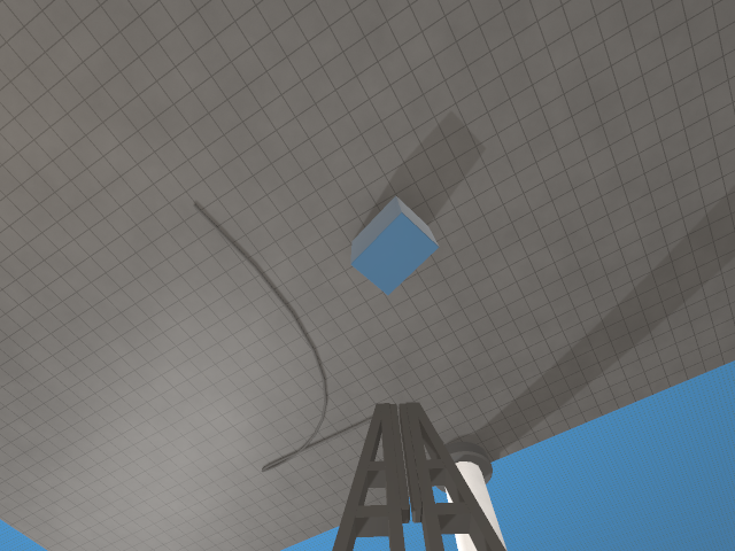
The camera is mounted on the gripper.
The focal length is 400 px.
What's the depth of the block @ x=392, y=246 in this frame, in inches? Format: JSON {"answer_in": 15.0}
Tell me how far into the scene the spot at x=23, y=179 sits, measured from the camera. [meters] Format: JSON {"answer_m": 0.420}
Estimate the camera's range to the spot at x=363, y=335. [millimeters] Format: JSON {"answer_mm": 505}
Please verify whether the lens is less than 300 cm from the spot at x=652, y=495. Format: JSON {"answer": true}
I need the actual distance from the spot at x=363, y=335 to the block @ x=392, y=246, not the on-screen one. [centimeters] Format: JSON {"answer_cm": 16.3}
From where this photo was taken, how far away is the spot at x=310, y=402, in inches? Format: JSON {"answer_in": 21.5}
